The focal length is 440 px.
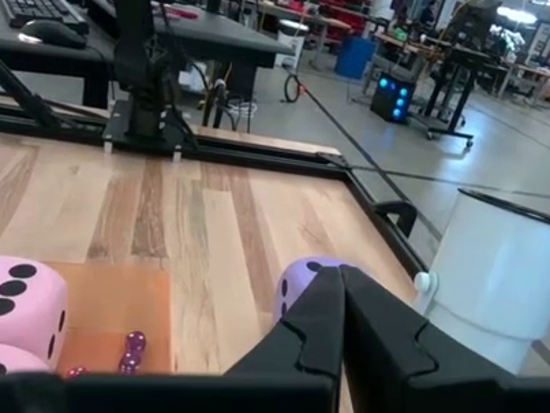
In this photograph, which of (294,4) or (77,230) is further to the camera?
(294,4)

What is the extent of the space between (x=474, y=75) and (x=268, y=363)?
500.7cm

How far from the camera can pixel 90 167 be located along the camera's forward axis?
2.159 ft

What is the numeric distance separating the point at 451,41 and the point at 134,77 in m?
4.41

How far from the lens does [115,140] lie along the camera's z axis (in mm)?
713

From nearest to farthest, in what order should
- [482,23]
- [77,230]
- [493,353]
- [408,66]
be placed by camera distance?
[493,353], [77,230], [482,23], [408,66]

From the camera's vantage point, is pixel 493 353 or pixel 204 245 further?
pixel 204 245

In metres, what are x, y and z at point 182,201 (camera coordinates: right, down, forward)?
(-0.130, -0.007, 0.635)

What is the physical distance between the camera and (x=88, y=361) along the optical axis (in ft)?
1.19

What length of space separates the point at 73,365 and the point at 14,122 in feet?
1.58

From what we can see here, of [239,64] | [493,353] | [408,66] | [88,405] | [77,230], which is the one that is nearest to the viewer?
[88,405]

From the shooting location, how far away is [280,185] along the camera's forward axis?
0.76m

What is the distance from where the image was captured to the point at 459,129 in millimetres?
5056

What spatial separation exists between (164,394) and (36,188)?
24.29 inches

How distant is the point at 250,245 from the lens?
575 mm

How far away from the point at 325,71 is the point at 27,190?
564.9 cm

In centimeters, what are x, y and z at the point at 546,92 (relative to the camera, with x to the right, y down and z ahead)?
(344.8, -144.8, 541.5)

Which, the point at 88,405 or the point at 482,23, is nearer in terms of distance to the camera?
the point at 88,405

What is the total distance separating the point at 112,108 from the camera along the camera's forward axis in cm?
80.3

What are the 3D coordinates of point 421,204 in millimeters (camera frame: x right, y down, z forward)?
(1034, -14, 3082)

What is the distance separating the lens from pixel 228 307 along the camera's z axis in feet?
1.52

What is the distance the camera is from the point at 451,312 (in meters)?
0.36

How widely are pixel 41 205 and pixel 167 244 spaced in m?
0.16
